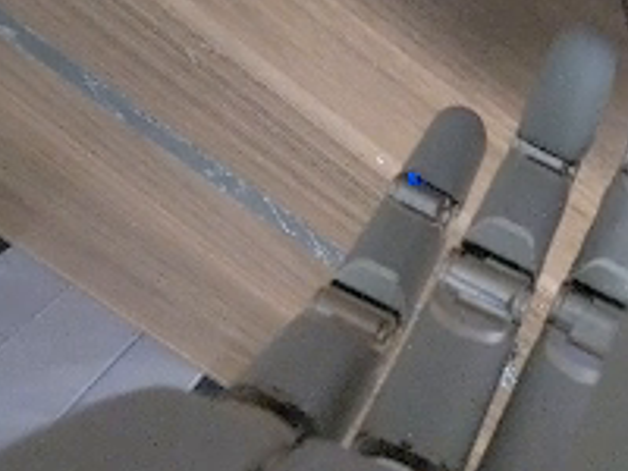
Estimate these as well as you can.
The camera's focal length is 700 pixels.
**how far away is point x=356, y=10 from the camera in this shot
I need it in centimetres. Answer in a sentence.**
The depth of point x=356, y=10 is 23.4 cm.

**Measured from the camera, is point x=152, y=356 farther than point x=334, y=48?**
yes

**How far away does point x=513, y=17 sit from the point where this was shot, in centimetres? Answer in a sentence.**
From the viewpoint of this photo, point x=513, y=17 is 19.4 cm away.

